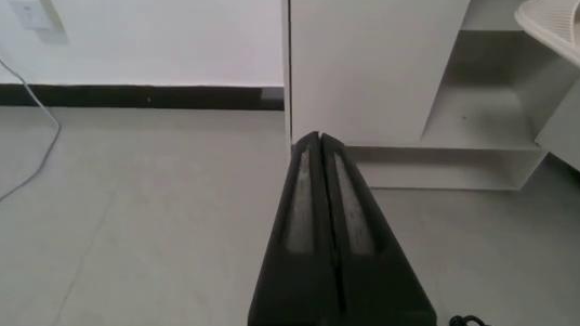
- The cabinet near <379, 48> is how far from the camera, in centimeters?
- It's 56.6 centimeters away.
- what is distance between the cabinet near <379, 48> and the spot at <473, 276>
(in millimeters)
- It's about 470 millimeters.
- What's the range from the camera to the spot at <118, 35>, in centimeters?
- 86.6 centimeters.
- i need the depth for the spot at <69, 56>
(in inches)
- 35.8 inches.
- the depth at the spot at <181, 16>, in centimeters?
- It's roughly 83.0 centimeters from the lens.
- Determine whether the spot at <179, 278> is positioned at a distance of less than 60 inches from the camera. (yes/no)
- Yes.
